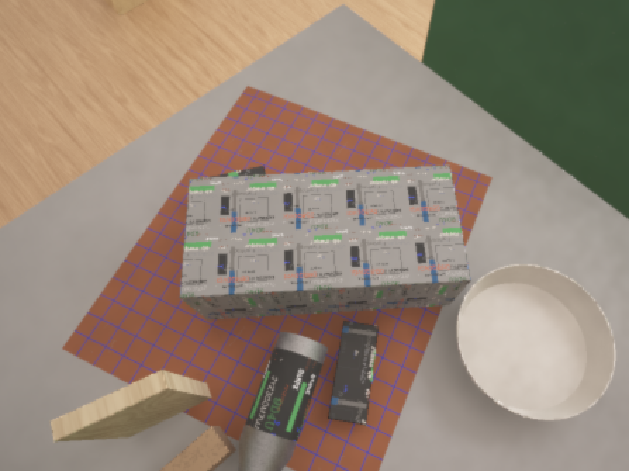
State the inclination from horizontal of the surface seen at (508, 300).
0 degrees
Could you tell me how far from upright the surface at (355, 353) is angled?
90 degrees
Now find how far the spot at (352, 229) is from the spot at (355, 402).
16 cm
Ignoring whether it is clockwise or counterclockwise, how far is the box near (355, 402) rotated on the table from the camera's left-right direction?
80 degrees
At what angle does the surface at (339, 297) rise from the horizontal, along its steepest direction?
90 degrees
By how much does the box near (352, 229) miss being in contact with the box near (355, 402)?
1 cm
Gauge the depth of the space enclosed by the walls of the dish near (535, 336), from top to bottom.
3 cm
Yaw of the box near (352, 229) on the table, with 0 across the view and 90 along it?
2 degrees
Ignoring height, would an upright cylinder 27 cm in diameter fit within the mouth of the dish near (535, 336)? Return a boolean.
false
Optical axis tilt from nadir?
25 degrees
